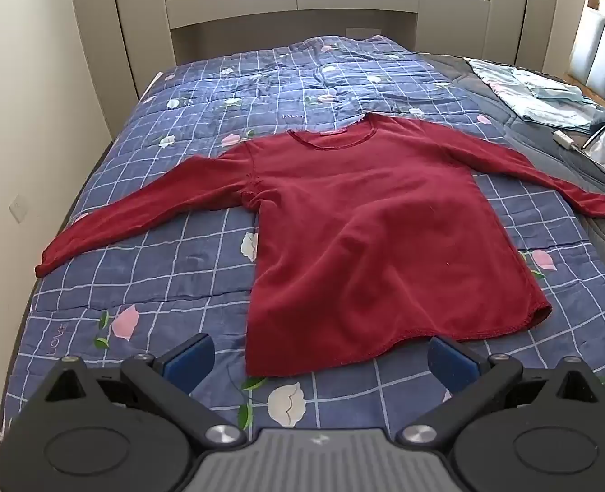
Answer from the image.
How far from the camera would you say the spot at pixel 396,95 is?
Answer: 808mm or so.
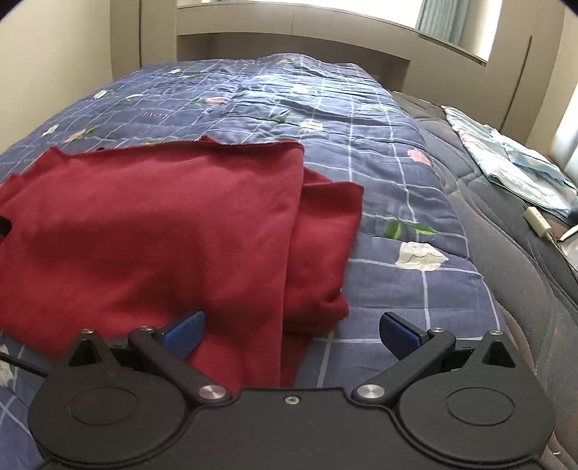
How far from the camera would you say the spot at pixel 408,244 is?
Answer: 231mm or so.
